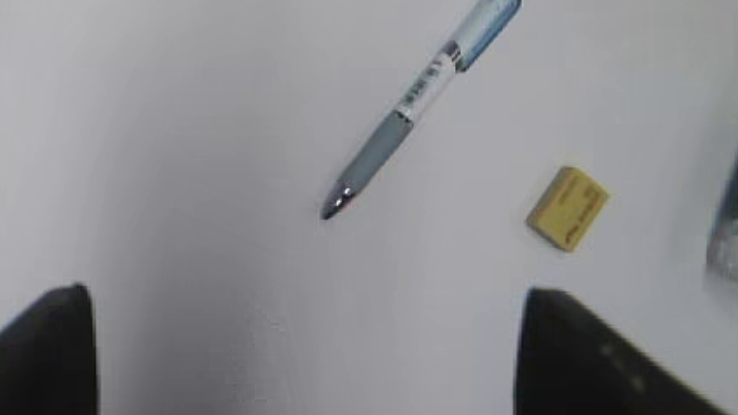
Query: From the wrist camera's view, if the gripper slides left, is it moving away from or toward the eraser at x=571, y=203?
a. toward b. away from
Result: b.
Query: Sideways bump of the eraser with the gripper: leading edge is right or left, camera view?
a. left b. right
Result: b.
